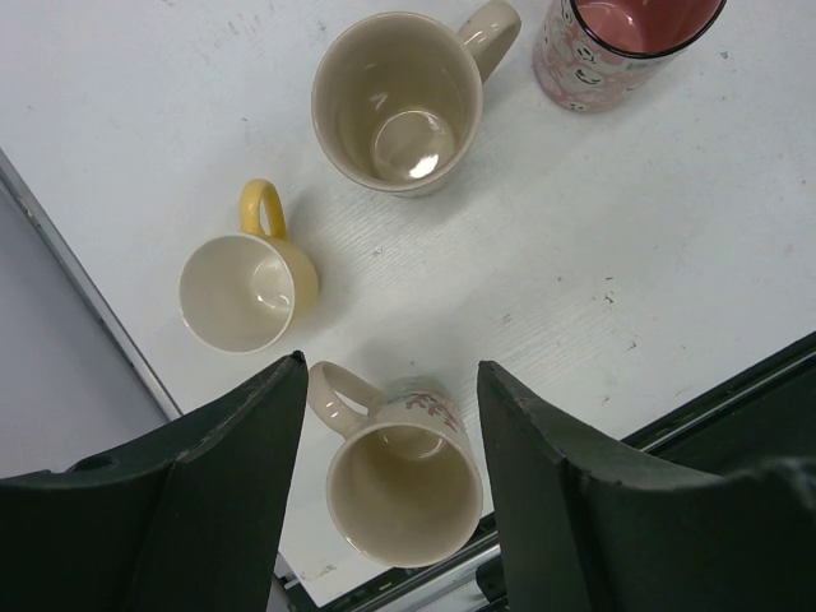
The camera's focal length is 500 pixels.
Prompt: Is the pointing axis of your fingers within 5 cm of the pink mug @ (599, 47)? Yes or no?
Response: No

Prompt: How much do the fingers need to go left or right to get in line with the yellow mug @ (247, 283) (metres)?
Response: Left 0.122 m

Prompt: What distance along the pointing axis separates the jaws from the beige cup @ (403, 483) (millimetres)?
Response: 54 mm

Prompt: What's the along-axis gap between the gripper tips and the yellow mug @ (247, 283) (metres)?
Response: 0.183 m

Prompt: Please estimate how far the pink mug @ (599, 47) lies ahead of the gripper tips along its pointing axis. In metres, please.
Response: 0.207 m

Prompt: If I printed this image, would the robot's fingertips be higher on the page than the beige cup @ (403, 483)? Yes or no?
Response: Yes

